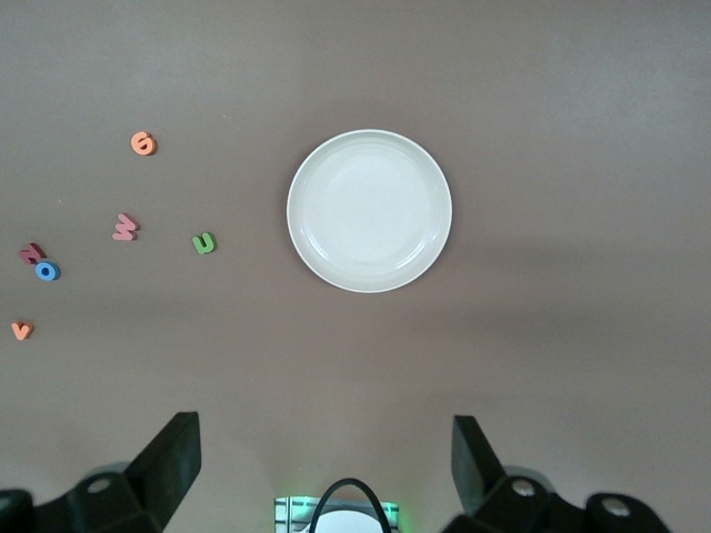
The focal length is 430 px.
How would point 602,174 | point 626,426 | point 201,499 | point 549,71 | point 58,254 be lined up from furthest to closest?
point 201,499 → point 626,426 → point 58,254 → point 602,174 → point 549,71

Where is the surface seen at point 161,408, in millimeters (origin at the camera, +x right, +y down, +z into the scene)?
(-290, 207, 630)

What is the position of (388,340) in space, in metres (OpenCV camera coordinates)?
(0.041, 0.099, 0.590)

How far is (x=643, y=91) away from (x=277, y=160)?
43.8 cm

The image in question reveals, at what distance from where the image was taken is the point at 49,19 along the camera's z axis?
481 millimetres

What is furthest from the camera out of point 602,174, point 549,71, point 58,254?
point 58,254

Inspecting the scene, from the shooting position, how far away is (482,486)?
114mm

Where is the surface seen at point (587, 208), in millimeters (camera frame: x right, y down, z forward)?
(286, -75, 534)

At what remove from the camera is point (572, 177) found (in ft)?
1.717

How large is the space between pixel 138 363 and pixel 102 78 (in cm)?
37.6

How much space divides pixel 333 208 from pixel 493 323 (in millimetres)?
265

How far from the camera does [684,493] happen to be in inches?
25.83

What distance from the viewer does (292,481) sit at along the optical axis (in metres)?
0.666

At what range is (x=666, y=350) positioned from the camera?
58.8 centimetres

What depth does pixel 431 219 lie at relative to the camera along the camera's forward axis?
0.531m

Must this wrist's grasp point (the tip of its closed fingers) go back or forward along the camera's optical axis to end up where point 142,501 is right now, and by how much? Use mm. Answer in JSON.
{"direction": "back", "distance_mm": 51}

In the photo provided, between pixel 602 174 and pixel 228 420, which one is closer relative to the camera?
pixel 602 174

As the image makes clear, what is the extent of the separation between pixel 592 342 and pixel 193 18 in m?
0.645

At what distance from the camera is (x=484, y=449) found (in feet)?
0.402

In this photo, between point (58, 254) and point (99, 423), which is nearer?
point (58, 254)

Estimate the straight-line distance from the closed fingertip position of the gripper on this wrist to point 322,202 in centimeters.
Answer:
39.6

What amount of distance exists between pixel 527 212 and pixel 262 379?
1.386ft

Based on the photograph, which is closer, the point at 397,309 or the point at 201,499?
the point at 397,309

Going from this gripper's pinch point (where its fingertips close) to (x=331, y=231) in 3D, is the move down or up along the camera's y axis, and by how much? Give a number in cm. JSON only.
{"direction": "up", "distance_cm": 10.6}

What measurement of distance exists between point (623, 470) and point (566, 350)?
0.761ft

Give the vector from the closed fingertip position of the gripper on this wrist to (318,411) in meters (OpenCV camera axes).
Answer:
(-0.048, 0.149, 0.463)

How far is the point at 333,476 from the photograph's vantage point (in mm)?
661
